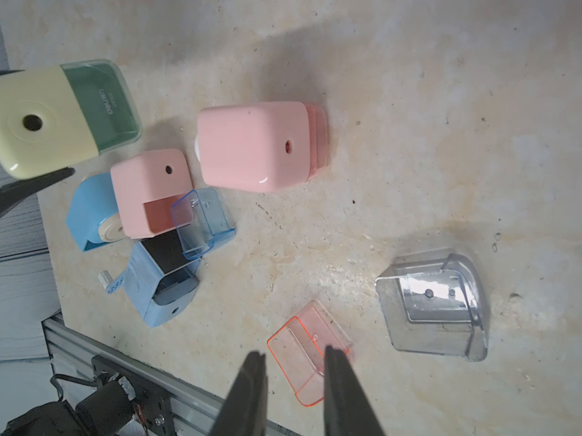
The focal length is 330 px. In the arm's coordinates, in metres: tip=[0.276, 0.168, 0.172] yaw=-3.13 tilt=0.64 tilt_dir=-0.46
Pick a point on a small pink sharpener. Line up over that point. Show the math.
Small pink sharpener: pixel (263, 145)
Where the gripper would land: (425, 214)
Error right in the image ≈ -0.079 m
Error up in the image ≈ 0.046 m
Image right, in the arm's axes = (cos(yaw), sin(yaw)) = (cos(-3.13), sin(-3.13)) = (-1.000, -0.012)
Image up, in the arm's axes = (-sin(yaw), cos(yaw)) = (0.012, -1.000)
Move = error right × image right + error up × image up = -0.079 × (-1.000, -0.012) + 0.046 × (0.012, -1.000) = (0.080, -0.045) m
Goal = tip + move = (0.276, 0.168) + (0.080, -0.045) = (0.356, 0.123) m
Distance to move = √(0.080² + (-0.045)²) = 0.092 m
Lined up before moving (within 0.02 m)? 0.092 ≥ 0.02, so no
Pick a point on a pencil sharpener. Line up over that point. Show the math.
Pencil sharpener: pixel (57, 115)
Where the gripper would land: (425, 214)
Error right in the image ≈ -0.172 m
Error up in the image ≈ 0.062 m
Image right, in the arm's axes = (cos(yaw), sin(yaw)) = (cos(-3.13), sin(-3.13)) = (-1.000, -0.012)
Image up, in the arm's axes = (-sin(yaw), cos(yaw)) = (0.012, -1.000)
Move = error right × image right + error up × image up = -0.172 × (-1.000, -0.012) + 0.062 × (0.012, -1.000) = (0.173, -0.060) m
Goal = tip + move = (0.276, 0.168) + (0.173, -0.060) = (0.449, 0.108) m
Distance to move = √(0.173² + (-0.060)²) = 0.183 m
Lined up before moving (within 0.02 m)? 0.183 ≥ 0.02, so no
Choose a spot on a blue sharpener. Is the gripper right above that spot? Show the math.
Blue sharpener: pixel (160, 280)
Where the gripper would land: (425, 214)
Error right in the image ≈ -0.260 m
Error up in the image ≈ -0.108 m
Image right, in the arm's axes = (cos(yaw), sin(yaw)) = (cos(-3.13), sin(-3.13)) = (-1.000, -0.012)
Image up, in the arm's axes = (-sin(yaw), cos(yaw)) = (0.012, -1.000)
Move = error right × image right + error up × image up = -0.260 × (-1.000, -0.012) + (-0.108) × (0.012, -1.000) = (0.259, 0.111) m
Goal = tip + move = (0.276, 0.168) + (0.259, 0.111) = (0.535, 0.279) m
Distance to move = √(0.259² + 0.111²) = 0.282 m
Lined up (within 0.02 m)? 0.282 ≥ 0.02, so no
